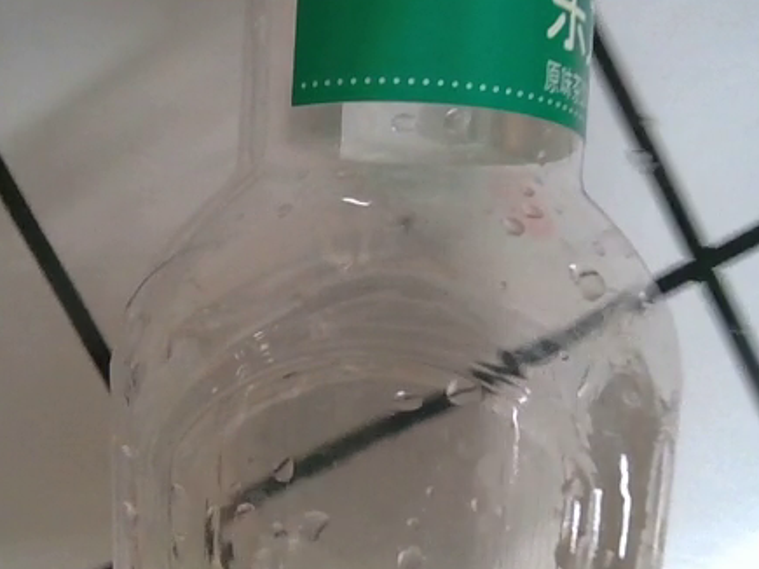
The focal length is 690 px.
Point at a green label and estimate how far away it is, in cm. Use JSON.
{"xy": [431, 25], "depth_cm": 8.5}
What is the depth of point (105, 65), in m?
0.116
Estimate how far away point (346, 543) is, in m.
0.081
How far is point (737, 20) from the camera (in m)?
0.113
